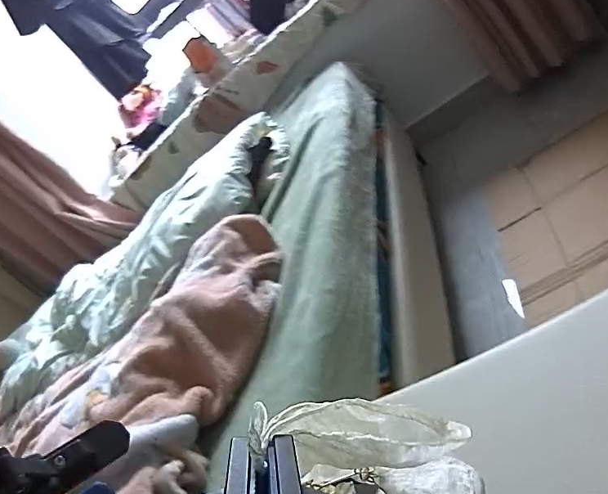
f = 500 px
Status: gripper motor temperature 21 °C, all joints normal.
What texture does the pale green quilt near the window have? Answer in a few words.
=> Puffy and wrinkled
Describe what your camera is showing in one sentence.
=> A tilted view of a bedroom shows a bed with a green sheet and rumpled bedding beside a bright window with a cluttered sill, with a crumpled translucent plastic bag near the gripper.
What distance is there between the spot near (x=574, y=416) and the spot near (x=397, y=464)? Reply in plain English.
=> Straight line: 0.160 m.
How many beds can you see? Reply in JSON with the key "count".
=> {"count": 1}
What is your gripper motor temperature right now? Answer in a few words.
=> 21 °C
